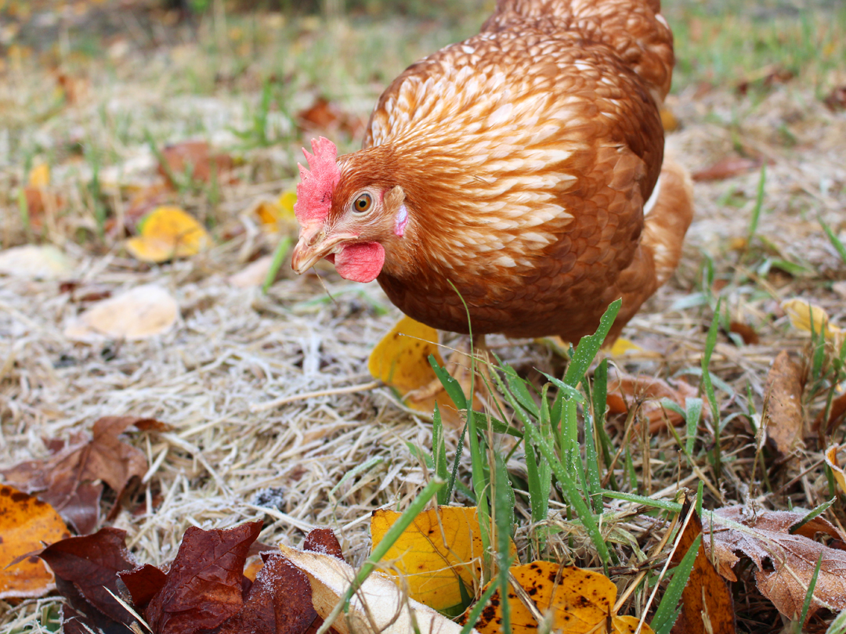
Give me the width of the fallen leaf @ x=435, y=553, please. Measure in cm. Format: JSON
=> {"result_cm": 5.2}
Q: distance between the green grass blade @ x=591, y=346 and the brown dried leaf @ x=784, y=404 in cm? Format: JSON
=> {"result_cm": 16.3}
Could you estimate how far the brown dried leaf @ x=784, y=404 is from the camera in cm? Format: JSON
=> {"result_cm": 51.1}
From the camera, how far is the fallen leaf @ x=435, y=553 in cm? Format: JSON
=> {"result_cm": 40.8}
